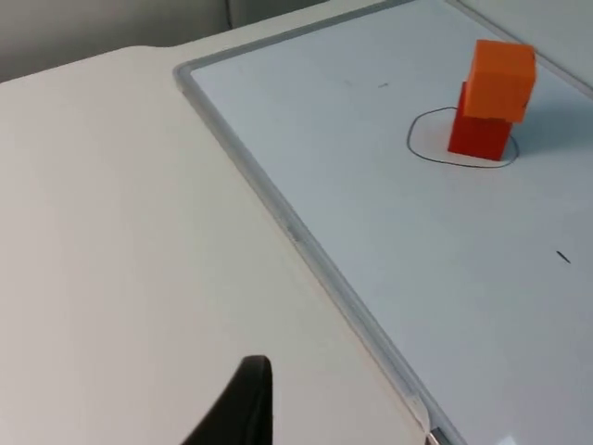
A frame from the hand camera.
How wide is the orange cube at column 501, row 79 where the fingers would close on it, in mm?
Best guess: 53 mm.
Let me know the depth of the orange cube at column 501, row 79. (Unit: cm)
I'd say 48.4 cm.
